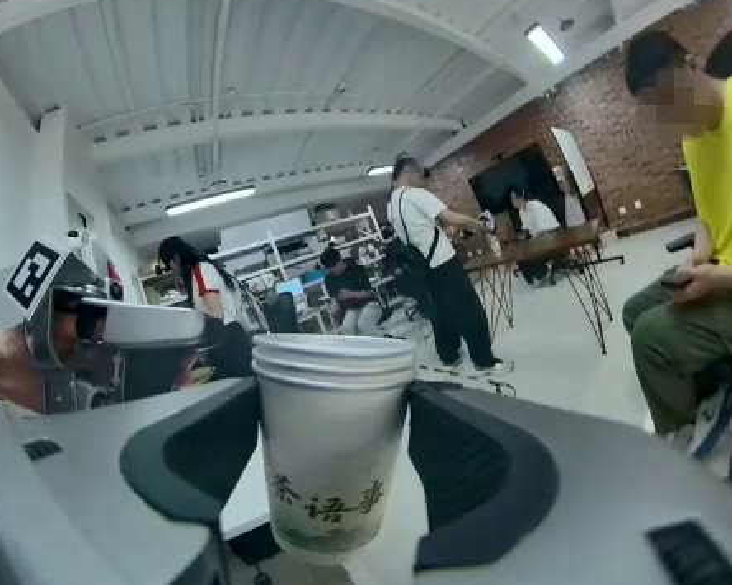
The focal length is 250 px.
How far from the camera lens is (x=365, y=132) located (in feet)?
10.757

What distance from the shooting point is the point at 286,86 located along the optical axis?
5.948 ft

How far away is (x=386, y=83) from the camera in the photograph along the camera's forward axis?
90.49 inches

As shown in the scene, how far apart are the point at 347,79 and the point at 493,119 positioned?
2.967 m

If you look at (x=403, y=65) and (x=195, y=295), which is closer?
(x=195, y=295)

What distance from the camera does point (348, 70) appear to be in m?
1.900

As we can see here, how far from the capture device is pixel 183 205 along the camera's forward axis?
2408 mm

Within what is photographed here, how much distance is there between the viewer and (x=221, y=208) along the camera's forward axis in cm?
343.9

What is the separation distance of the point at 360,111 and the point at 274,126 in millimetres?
1238

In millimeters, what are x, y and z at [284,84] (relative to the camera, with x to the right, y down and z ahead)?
(-729, -1962, 1778)

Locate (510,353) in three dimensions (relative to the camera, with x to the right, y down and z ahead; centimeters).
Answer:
(111.5, 48.6, 182.1)

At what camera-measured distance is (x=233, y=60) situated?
4.131 ft

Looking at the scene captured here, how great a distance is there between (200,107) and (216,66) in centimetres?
66.8

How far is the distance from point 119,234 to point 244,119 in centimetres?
228.8

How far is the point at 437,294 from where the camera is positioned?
1.665 metres

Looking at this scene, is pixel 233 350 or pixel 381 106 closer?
pixel 233 350

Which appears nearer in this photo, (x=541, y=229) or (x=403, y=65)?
(x=403, y=65)

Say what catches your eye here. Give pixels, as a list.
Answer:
- cups [328,478]
